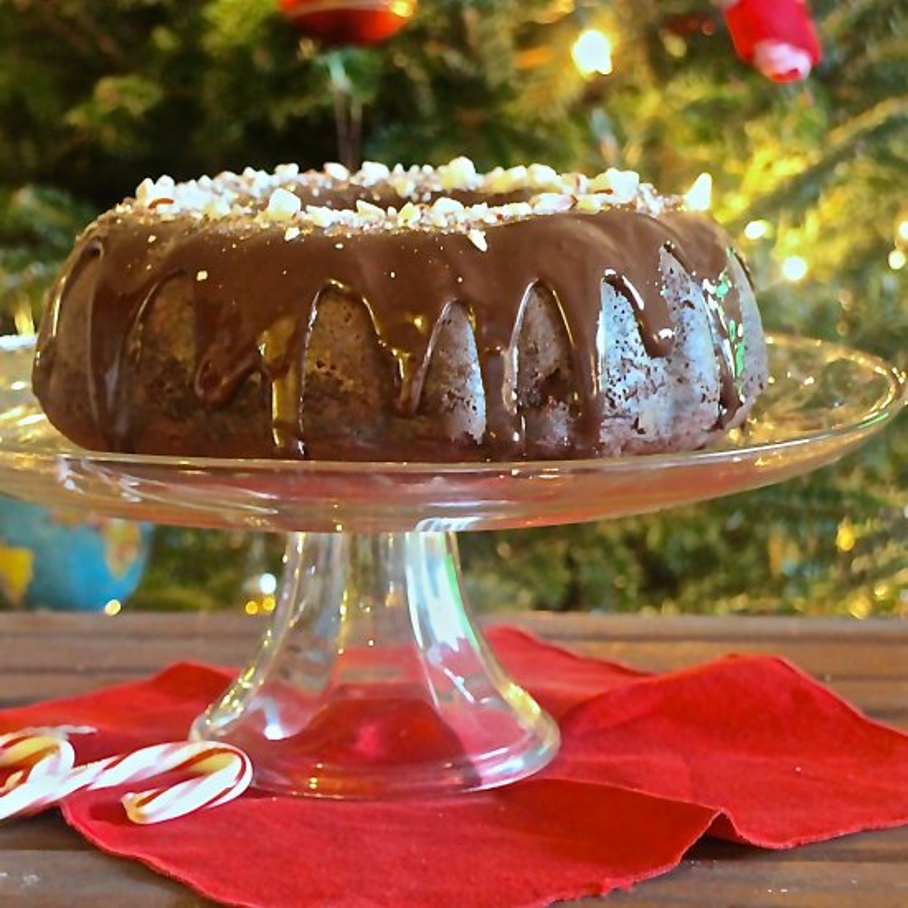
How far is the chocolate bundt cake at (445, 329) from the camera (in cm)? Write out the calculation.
Edge pixels: (41, 324), (763, 324)
True size ≈ 22.2 cm
Apparent size = 763 - 41 = 722 px
Focal length ≈ 3030 px
Depth = focal length * true size / apparent size = 3030 * 22.2 / 722 = 93.2 cm
